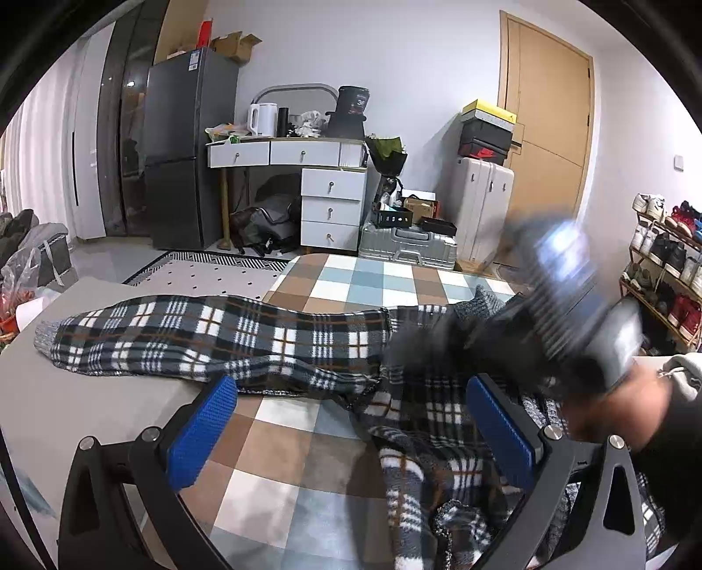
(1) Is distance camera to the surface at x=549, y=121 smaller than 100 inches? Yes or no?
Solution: yes
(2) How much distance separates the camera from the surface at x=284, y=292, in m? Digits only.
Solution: 0.483
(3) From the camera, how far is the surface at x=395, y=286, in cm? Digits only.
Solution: 54.2
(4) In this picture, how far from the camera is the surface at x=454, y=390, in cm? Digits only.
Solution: 30.2
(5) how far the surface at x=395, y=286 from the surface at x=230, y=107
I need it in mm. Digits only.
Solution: 1983
